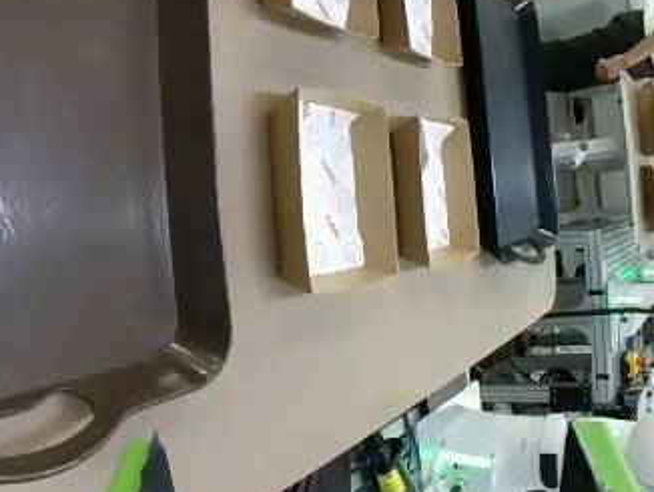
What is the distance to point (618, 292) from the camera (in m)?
2.36

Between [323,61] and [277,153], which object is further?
[323,61]

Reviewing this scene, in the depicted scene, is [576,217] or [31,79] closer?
[31,79]

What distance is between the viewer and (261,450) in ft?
1.58

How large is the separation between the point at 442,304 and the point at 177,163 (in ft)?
1.31

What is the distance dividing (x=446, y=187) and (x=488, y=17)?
29.0cm

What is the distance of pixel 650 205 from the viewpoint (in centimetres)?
229.1

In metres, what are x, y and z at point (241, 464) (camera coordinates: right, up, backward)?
(-0.058, -0.144, -0.464)

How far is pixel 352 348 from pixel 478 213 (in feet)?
1.05

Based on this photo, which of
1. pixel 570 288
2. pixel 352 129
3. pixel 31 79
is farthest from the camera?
pixel 570 288

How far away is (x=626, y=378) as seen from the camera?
247.0 centimetres

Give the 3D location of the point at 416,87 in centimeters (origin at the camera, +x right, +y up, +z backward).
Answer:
(9.0, 16.1, -72.2)

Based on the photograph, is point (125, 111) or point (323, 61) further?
point (323, 61)

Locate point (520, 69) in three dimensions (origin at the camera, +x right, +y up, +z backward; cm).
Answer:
(27.9, 25.6, -100.6)

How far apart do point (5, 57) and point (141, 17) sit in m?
0.10

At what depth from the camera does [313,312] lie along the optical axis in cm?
54.6

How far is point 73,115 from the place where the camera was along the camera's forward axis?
0.36 meters

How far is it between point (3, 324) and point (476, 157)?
629 millimetres

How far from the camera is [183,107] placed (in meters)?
0.41

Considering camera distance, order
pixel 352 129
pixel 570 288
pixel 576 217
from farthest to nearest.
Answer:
1. pixel 576 217
2. pixel 570 288
3. pixel 352 129

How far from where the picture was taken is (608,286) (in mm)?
2324

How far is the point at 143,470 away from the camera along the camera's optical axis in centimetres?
12.2

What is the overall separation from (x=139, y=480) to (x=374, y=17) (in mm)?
586
